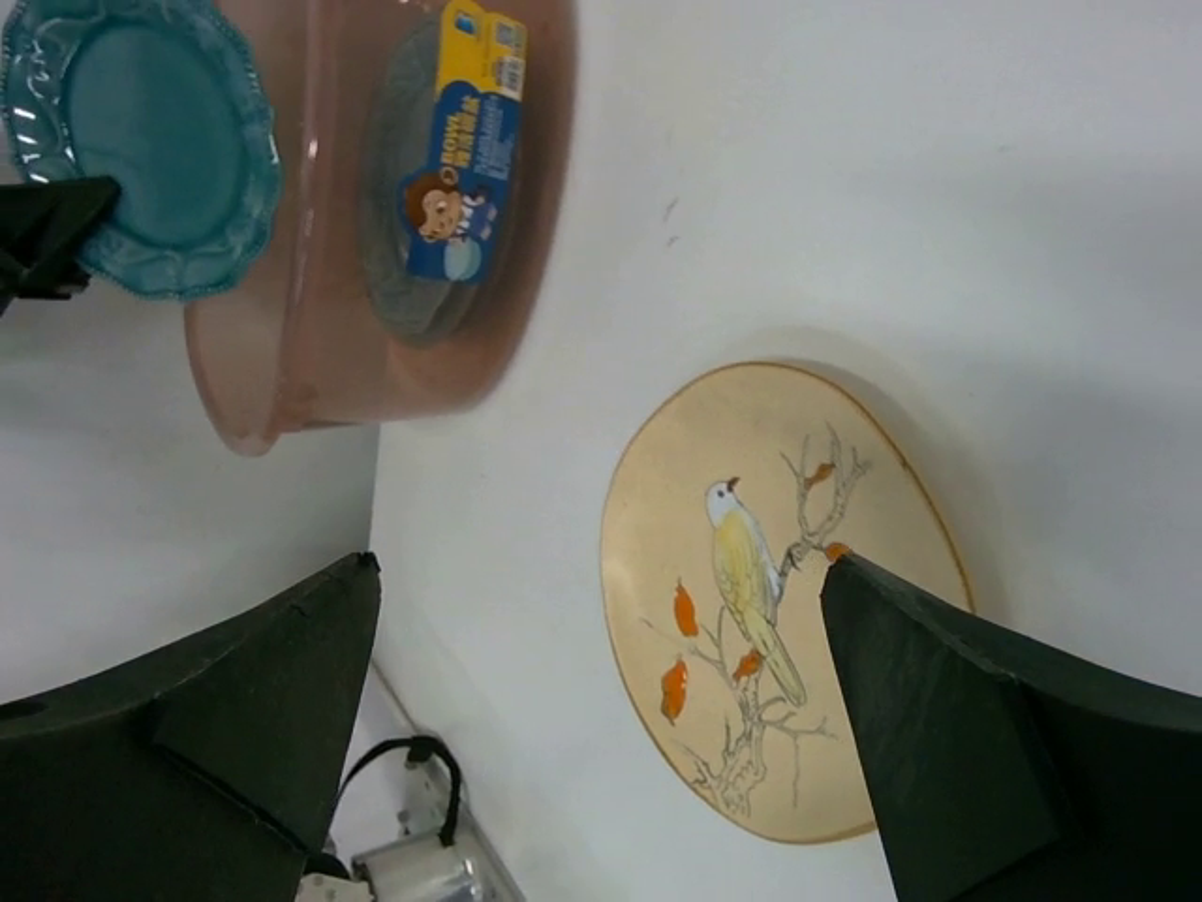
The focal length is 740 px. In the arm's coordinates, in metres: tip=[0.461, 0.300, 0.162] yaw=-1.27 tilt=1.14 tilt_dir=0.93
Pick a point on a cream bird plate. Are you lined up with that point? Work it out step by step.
Cream bird plate: pixel (761, 474)
Spot straight below the gripper: (998, 510)
Offset right in the picture ≈ -0.099 m
Offset up in the picture ≈ 0.009 m
Picture right, in the arm's axes = (cos(yaw), sin(yaw)) = (cos(-1.27), sin(-1.27)) = (0.296, -0.955)
Picture up, in the arm's axes = (-sin(yaw), cos(yaw)) = (0.955, 0.296)
Move = offset right · picture right + offset up · picture up = -0.099 · (0.296, -0.955) + 0.009 · (0.955, 0.296) = (-0.021, 0.097) m
Goal = tip + move = (0.461, 0.300) + (-0.021, 0.097) = (0.440, 0.397) m
Length of the move = √((-0.021)² + 0.097²) = 0.099 m
Lined up (within 0.02 m)? 0.099 ≥ 0.02, so no
